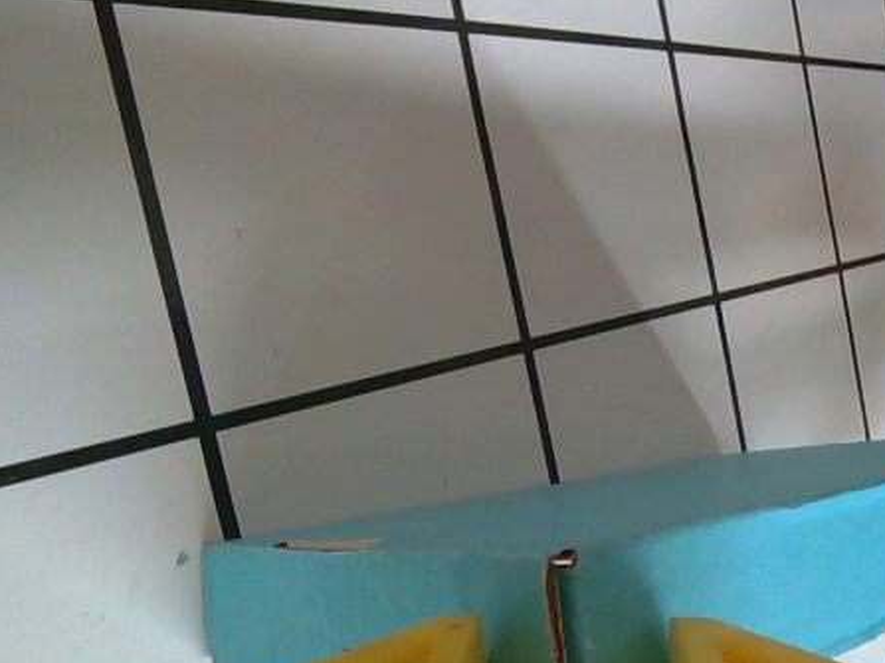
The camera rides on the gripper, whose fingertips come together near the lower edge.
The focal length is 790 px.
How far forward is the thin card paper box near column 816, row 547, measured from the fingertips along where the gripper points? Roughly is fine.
Around 0.03 m to go.
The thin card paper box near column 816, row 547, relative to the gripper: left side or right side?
For the thin card paper box near column 816, row 547, it's right.
